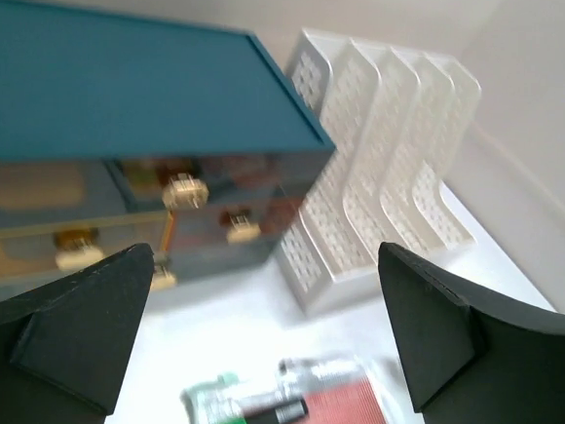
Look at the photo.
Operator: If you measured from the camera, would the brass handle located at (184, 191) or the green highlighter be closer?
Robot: brass handle
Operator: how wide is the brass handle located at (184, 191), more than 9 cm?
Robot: No
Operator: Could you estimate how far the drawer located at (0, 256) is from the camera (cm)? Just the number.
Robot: 31.5
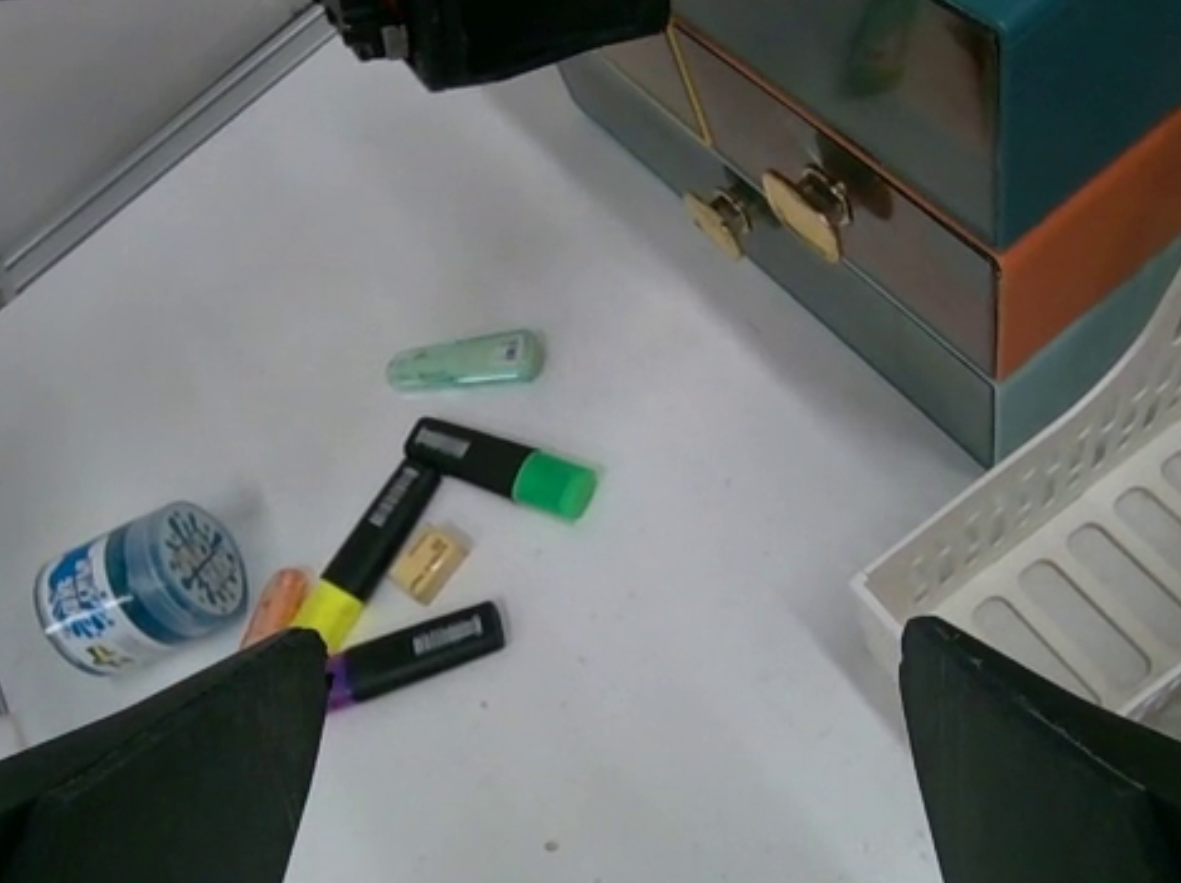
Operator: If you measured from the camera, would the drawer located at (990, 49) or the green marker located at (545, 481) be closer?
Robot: drawer
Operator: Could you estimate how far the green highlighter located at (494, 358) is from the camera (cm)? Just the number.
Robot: 49.7
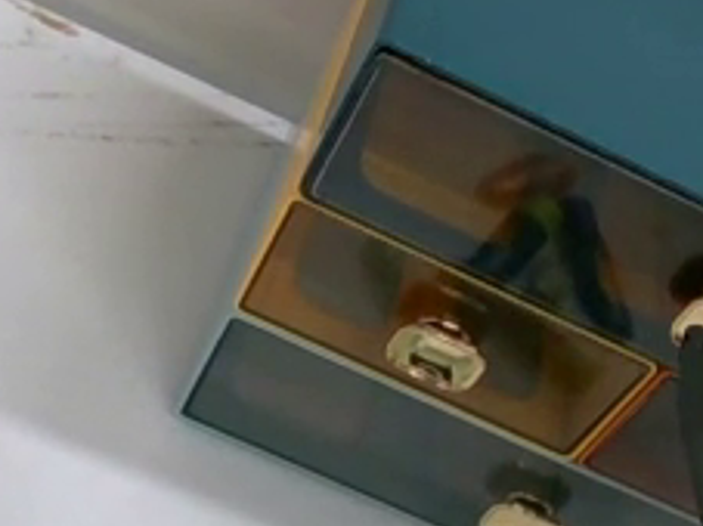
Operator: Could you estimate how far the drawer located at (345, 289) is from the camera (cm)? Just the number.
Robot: 48.8
